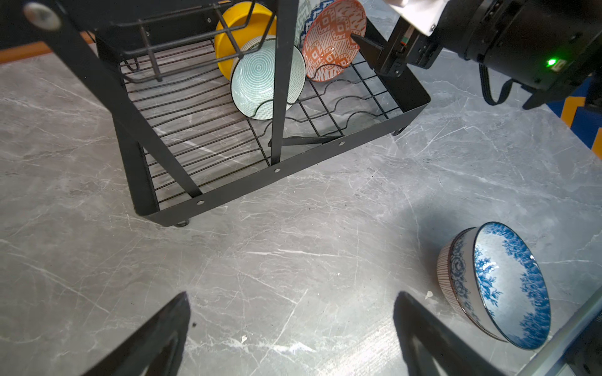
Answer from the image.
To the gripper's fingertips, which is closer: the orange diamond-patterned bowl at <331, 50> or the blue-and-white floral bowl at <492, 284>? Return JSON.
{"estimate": "blue-and-white floral bowl"}
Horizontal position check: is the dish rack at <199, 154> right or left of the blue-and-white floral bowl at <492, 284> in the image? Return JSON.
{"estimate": "left"}
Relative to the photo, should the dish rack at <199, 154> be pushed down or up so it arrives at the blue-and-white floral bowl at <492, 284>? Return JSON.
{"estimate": "down"}
